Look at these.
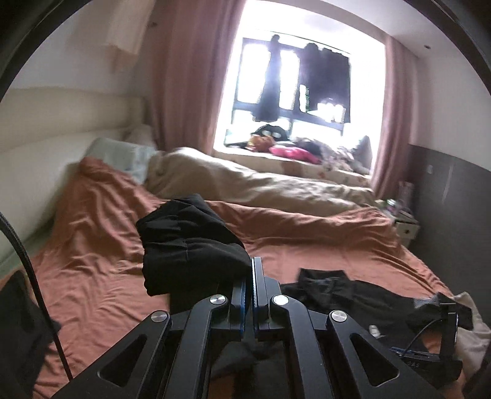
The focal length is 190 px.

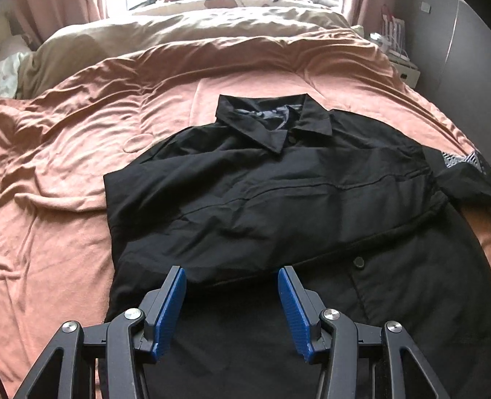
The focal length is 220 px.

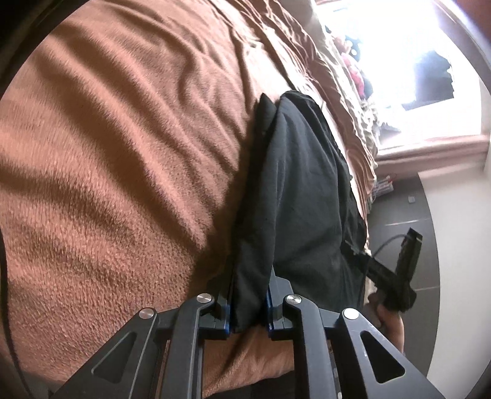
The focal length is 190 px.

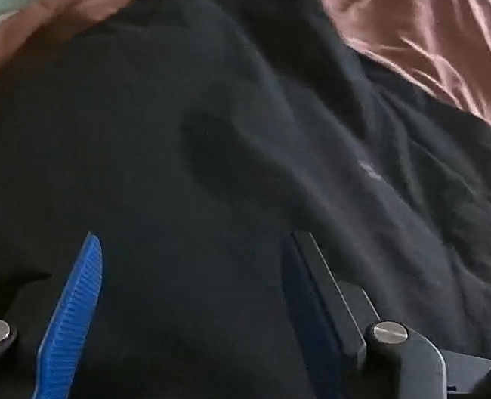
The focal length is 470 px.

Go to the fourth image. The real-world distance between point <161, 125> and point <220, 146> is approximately 1 in.
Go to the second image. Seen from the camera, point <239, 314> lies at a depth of 7 in.
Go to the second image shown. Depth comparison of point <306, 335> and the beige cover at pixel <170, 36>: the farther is the beige cover at pixel <170, 36>.
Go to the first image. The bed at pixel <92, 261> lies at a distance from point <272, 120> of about 72 in.
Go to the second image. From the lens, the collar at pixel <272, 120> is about 14 in away.
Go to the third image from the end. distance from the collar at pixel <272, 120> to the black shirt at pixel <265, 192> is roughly 7 in
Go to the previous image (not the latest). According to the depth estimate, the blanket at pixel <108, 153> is 3 in from the camera.
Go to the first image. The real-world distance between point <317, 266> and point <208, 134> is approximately 46 in.
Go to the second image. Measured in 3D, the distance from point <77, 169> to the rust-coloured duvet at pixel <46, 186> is 3 in.
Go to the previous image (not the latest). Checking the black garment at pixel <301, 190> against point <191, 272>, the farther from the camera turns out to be the black garment at pixel <301, 190>.
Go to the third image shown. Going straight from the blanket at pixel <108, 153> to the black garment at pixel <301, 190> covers 6 in.
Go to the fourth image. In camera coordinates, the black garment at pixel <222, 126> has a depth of 7 in.
